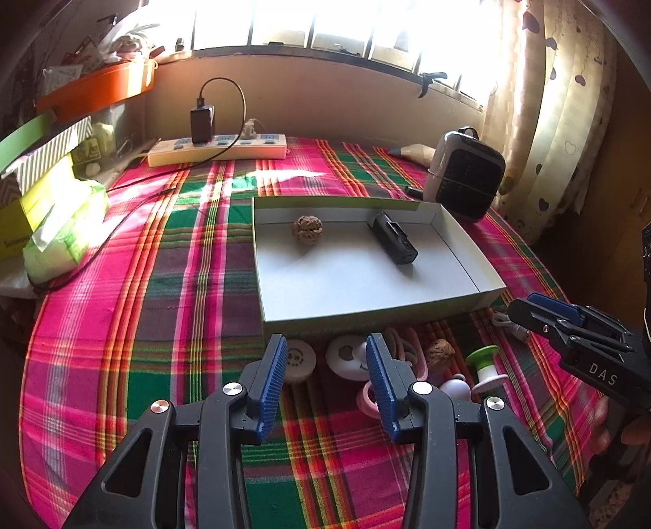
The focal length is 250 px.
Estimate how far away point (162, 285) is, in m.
0.189
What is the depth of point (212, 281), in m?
0.202
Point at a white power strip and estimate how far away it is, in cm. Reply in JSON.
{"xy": [265, 145], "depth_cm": 37.4}
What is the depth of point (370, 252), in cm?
26.1
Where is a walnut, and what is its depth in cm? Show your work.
Pixel: (306, 228)
Edges: (291, 230), (322, 230)
Size in the image = 322 - 291 = 31 px
Real size ~ 2.9 cm
Depth = focal length * real size / size in the image = 250 * 2.9 / 31 = 23.4 cm
